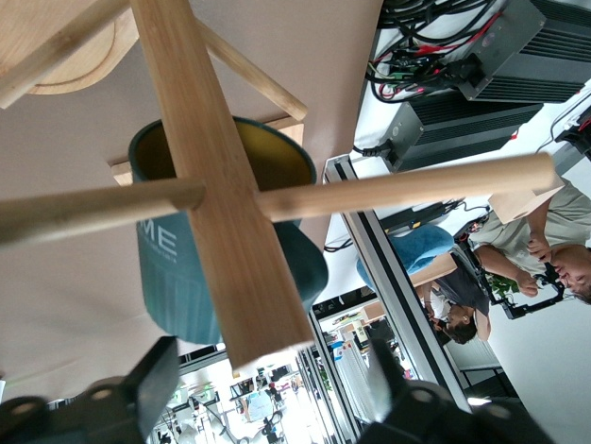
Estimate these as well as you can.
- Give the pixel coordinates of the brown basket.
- Not in the image.
